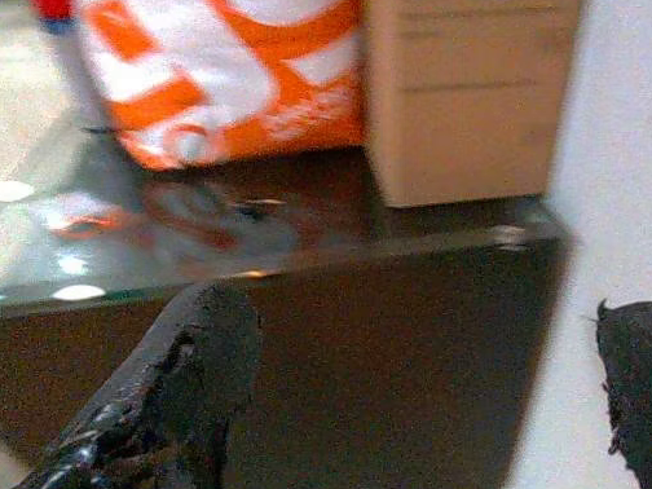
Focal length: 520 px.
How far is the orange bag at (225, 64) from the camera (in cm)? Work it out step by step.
Real size ≈ 28.9 cm
Edges: (88, 67), (357, 62)
Apparent size = √((357 - 88)² + (67 - 62)²) = 269 px
Distance from the camera = focal length × real size / apparent size = 520 × 28.9 / 269 = 55.9 cm
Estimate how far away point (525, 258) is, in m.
0.49
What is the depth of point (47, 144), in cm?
65.7
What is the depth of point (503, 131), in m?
0.48
